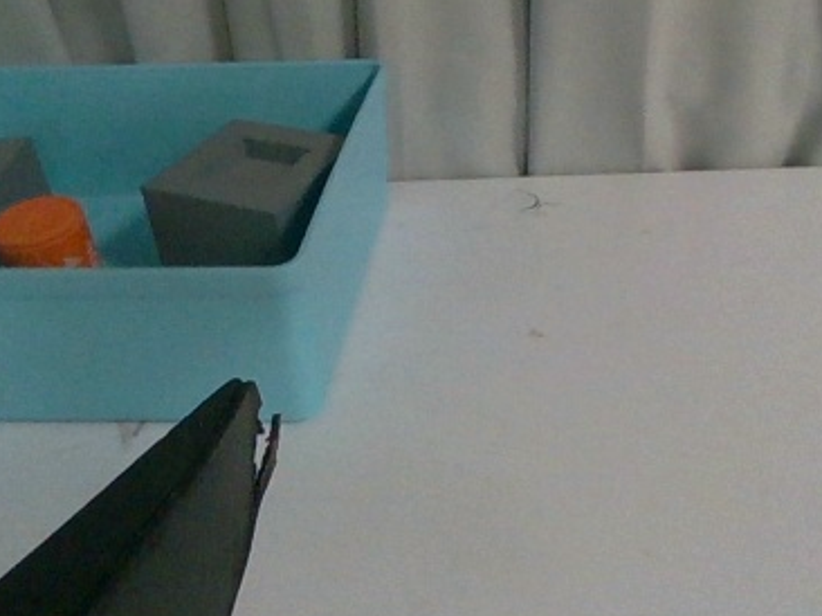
From the jaws, how far left or right is the cube at x=234, y=203, in cm? Round it. Tell me briefly.

It's 16 cm left.

Should the TCP slide left or right to align with the orange cylinder? Tell me briefly.

Left, I think.

Question for the scene: gripper goes 17 cm ahead in its facing direction — is the orange cylinder still beyond it?

yes

what's the forward distance to the cube at x=234, y=203 from the fingertips along the gripper's axis
Measure in cm. Round it. Tell me briefly.

About 34 cm, forward only.

